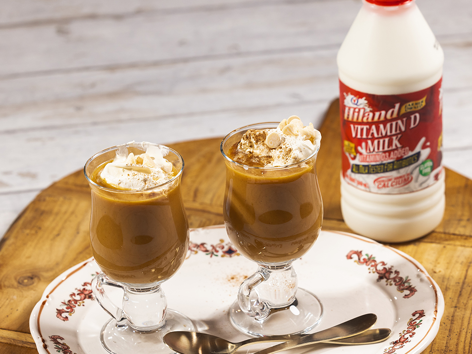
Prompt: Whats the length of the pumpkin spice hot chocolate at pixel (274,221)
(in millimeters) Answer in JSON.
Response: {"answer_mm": 156}

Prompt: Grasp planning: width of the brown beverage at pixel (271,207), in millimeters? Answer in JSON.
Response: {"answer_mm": 77}

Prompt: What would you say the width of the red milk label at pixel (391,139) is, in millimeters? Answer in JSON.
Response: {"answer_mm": 85}

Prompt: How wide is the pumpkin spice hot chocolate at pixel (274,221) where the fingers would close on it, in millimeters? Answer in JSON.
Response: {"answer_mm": 72}

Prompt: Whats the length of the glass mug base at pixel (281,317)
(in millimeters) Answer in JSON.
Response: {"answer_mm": 70}

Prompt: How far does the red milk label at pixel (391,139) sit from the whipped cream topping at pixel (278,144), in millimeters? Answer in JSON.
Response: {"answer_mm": 134}

